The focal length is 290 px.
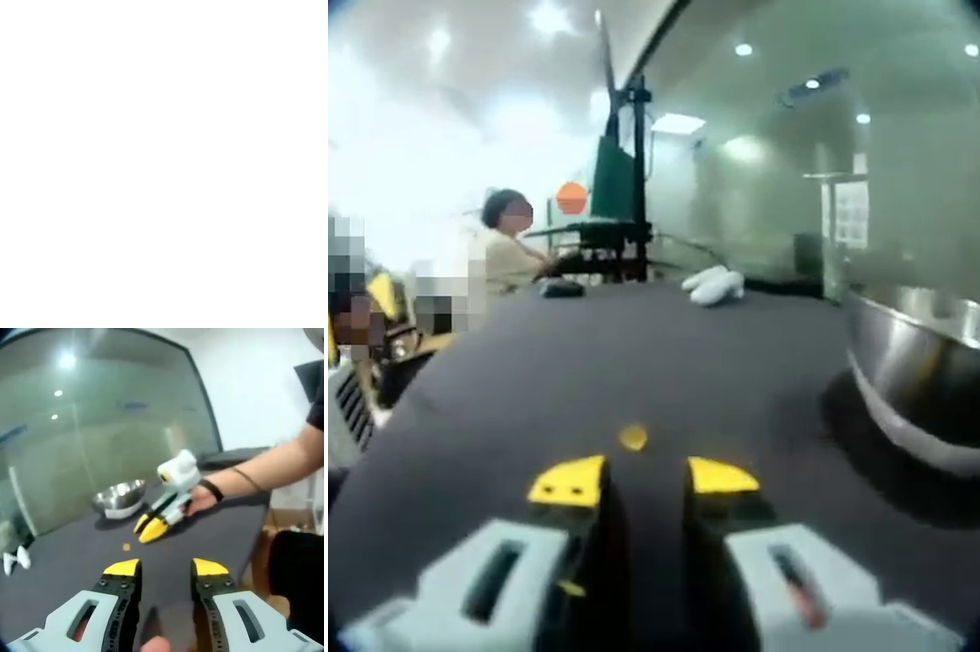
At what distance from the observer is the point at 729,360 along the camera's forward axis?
272mm

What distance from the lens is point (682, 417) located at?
184 millimetres

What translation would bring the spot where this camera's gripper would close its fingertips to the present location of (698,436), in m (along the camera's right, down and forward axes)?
(0.019, 0.011, 0.038)

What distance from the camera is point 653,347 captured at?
309 mm

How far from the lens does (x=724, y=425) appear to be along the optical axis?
17.4 centimetres

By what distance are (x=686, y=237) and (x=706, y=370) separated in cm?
111.6

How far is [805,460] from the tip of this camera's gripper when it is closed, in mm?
82

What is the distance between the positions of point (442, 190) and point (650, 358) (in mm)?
4216

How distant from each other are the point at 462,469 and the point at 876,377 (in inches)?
9.06

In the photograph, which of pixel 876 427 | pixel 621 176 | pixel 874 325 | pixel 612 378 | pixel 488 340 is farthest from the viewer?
pixel 621 176

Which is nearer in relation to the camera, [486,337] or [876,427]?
[876,427]

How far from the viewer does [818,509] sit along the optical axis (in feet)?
0.324

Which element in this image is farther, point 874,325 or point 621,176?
point 621,176

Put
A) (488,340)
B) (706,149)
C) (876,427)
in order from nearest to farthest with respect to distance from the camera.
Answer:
(876,427)
(488,340)
(706,149)

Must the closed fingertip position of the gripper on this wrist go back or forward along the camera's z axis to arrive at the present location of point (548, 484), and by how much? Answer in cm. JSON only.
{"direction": "back", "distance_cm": 4.9}

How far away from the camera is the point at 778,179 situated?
0.660 m

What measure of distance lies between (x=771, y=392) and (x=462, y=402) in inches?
9.91

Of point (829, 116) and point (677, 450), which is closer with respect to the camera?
point (677, 450)

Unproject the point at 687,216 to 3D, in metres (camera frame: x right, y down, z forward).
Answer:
(0.152, -0.495, 1.221)

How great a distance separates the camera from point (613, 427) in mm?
175

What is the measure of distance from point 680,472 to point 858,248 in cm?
58.7

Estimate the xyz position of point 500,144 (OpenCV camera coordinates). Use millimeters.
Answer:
(-2063, -2494, 2904)

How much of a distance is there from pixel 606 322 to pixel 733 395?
23.5 cm

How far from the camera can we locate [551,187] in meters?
3.395

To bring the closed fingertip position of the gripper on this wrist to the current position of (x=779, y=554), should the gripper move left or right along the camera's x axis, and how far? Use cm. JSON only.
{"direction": "right", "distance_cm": 2.2}

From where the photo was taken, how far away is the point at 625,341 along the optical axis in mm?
328

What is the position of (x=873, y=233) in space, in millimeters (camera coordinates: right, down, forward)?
(438, -186, 423)
